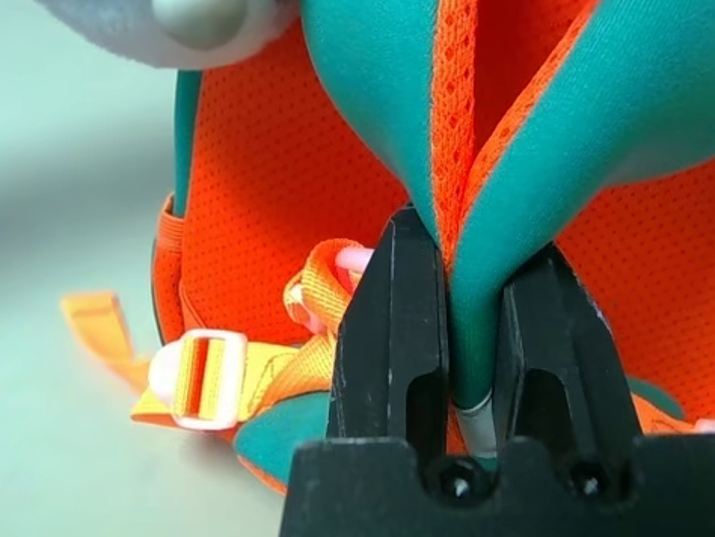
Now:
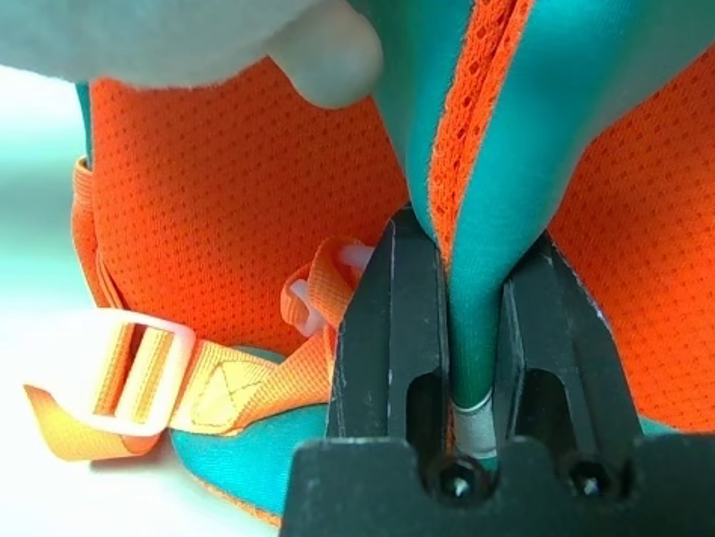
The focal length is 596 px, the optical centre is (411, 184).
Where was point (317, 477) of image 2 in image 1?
on the gripper
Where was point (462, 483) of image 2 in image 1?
on the gripper
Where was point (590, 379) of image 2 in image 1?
on the gripper
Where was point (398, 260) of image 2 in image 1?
on the gripper
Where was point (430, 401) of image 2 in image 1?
on the gripper
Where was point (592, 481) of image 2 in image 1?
on the gripper
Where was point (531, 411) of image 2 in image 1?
on the gripper
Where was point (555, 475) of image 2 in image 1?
on the gripper
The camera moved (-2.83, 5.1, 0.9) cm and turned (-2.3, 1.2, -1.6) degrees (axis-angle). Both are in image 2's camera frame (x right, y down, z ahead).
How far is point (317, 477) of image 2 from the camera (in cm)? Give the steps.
Same point in image 1: it moves with the camera, so can't triangulate
Depth by eye: about 6.1 cm
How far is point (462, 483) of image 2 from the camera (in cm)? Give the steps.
Same point in image 1: it moves with the camera, so can't triangulate
Depth by eye: about 6.4 cm
